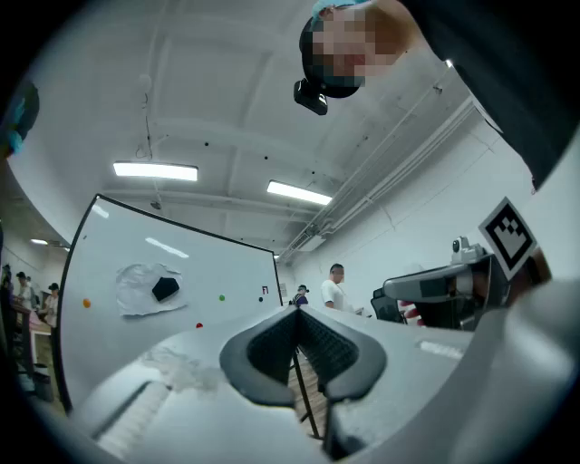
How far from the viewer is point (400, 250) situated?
7.643 ft

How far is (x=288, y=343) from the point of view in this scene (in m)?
0.086

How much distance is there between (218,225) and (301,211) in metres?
2.204

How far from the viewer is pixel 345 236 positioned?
354.0 cm

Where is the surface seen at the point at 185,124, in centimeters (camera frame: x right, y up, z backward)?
(-168.1, 171.9, -145.0)

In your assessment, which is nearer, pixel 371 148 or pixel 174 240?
pixel 174 240

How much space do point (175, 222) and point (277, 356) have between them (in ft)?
2.696

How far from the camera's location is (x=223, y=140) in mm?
1860

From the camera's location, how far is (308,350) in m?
0.086

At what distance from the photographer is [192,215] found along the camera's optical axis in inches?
111.37

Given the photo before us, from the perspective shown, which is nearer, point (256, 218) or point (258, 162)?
point (258, 162)

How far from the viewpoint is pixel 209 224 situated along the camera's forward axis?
3.225 meters

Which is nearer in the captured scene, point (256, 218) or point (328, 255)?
point (256, 218)

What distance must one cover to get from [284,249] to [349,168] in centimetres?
317.2

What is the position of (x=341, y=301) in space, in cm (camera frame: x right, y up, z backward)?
(60.5, -84.3, -156.5)

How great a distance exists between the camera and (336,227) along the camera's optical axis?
3.317m

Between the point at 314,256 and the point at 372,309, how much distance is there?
2338 millimetres
